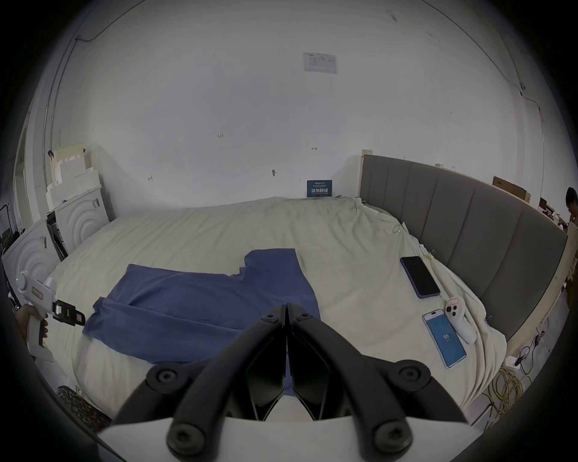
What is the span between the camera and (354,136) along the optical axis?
1001mm

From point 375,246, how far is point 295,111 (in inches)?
36.80

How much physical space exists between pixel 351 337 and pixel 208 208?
1.054 metres

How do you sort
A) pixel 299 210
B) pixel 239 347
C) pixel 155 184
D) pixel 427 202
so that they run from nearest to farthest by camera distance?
pixel 239 347 < pixel 427 202 < pixel 299 210 < pixel 155 184

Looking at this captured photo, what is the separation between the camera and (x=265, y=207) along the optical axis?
3.165 ft

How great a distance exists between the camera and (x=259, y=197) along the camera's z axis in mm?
1158

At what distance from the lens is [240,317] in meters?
0.336

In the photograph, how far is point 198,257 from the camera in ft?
1.751

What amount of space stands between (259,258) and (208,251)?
22.9 cm

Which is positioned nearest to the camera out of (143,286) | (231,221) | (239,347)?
(239,347)

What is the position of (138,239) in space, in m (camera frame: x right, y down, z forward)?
(-0.768, 0.041, 0.650)

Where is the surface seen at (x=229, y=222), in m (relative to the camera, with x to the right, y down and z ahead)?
(-0.288, -0.044, 0.793)

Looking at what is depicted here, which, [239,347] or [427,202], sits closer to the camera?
[239,347]

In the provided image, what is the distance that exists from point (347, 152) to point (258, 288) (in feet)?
3.467

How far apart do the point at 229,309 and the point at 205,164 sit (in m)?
1.019

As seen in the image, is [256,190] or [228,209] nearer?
[228,209]

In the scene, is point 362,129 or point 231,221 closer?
point 231,221

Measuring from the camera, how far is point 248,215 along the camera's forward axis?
33.90 inches

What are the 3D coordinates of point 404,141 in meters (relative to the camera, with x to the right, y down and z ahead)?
(0.891, -0.695, 1.009)

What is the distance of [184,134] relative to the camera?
0.908 meters

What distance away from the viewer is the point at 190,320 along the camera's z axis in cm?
31.4

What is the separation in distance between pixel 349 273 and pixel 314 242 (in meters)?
0.187

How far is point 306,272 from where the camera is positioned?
0.465m
